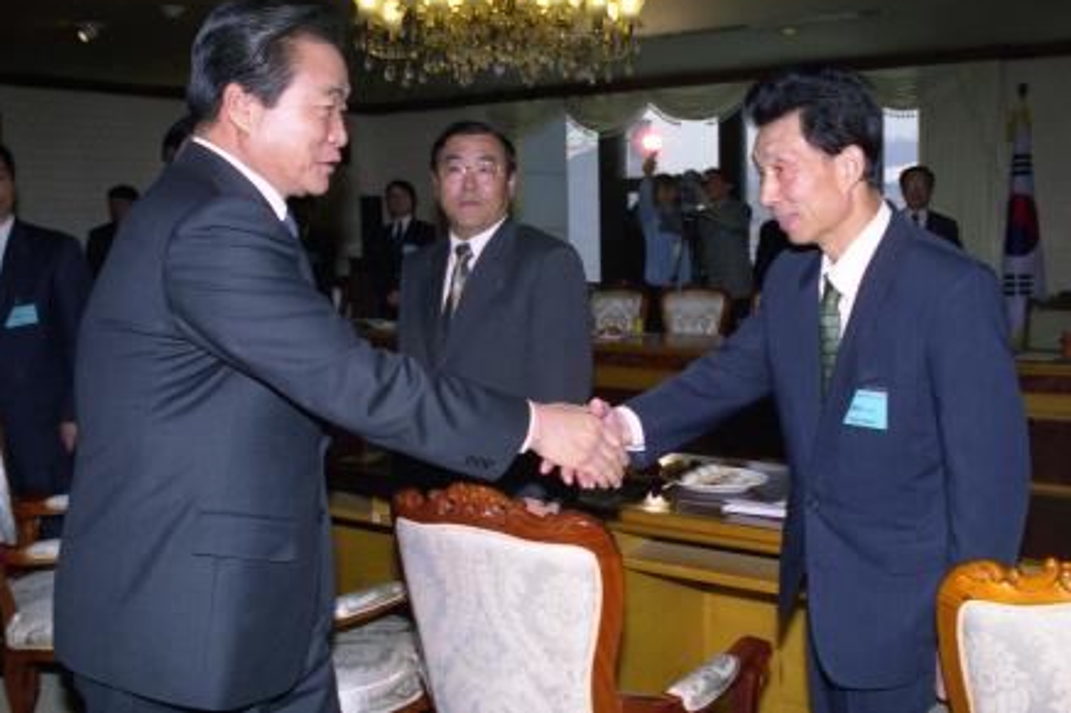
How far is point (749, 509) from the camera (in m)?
2.384
